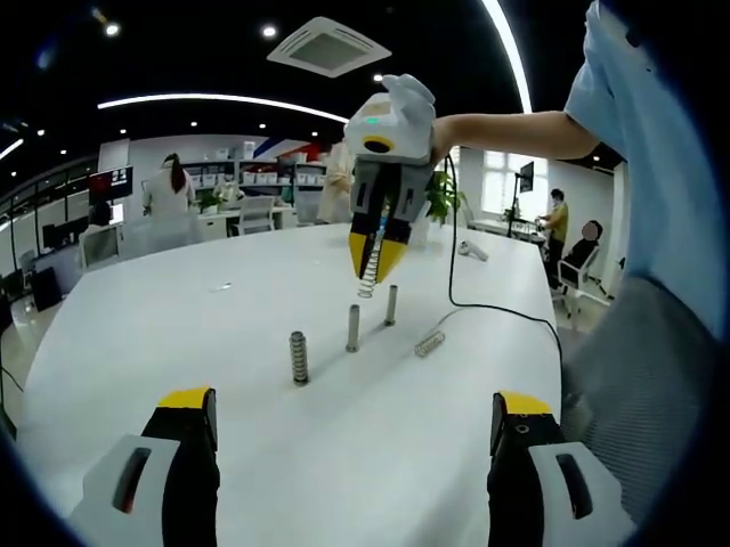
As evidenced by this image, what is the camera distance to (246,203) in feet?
8.73

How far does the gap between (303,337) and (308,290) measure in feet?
0.84

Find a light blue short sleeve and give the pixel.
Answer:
(639, 124)

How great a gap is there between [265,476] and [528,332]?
409mm

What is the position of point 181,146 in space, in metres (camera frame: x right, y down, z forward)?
(-3.880, -3.008, 3.572)

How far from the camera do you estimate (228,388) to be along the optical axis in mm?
203

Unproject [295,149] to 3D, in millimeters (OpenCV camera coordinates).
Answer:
(-1660, -3530, 5520)

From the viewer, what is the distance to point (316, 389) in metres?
0.22

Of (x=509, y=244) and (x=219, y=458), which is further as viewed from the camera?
(x=509, y=244)

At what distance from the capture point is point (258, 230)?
2.95 metres

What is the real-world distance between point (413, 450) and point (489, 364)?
0.527 feet

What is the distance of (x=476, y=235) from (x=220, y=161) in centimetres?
537.6

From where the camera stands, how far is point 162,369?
201 millimetres

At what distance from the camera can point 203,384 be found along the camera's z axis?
0.653 feet

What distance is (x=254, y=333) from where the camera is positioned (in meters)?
0.30

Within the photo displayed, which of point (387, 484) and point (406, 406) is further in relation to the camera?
point (406, 406)

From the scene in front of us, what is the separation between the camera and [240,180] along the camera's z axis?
459.8 centimetres

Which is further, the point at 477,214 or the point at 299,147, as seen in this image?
the point at 299,147
